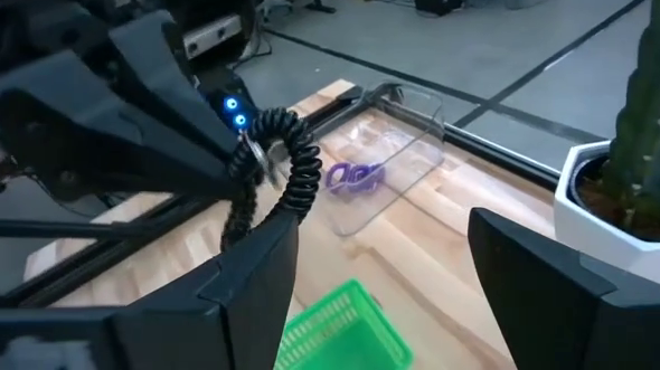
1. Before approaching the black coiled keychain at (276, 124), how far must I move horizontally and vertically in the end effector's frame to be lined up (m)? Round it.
left: 0.04 m, up: 0.03 m
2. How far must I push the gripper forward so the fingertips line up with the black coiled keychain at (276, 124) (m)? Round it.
0.02 m
